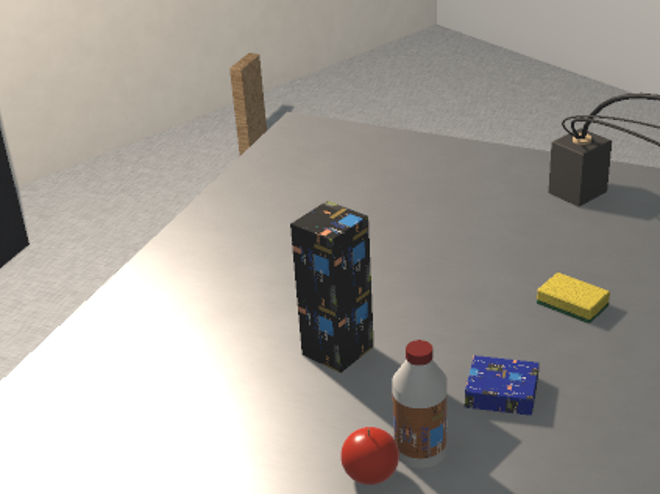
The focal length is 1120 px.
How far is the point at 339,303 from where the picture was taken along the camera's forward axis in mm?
1405

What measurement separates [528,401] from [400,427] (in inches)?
7.02

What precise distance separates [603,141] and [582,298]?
1.139 feet

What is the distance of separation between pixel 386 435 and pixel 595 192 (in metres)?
0.709

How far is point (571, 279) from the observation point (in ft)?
5.147

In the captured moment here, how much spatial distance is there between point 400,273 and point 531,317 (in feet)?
0.705

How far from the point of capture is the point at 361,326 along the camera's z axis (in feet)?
4.794

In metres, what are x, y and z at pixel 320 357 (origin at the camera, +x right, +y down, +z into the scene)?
(-0.012, 0.145, 1.472)

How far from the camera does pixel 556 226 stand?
5.705ft

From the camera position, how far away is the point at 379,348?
4.921 ft

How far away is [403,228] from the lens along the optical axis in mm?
1760

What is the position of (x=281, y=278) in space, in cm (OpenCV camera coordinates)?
(-7.1, 4.6, 165.8)

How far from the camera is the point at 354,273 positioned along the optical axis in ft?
4.630

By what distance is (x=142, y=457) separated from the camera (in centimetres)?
134.4

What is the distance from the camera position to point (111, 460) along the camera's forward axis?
4.404 feet

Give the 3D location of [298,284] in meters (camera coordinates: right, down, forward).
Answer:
(-0.040, 0.048, 1.432)
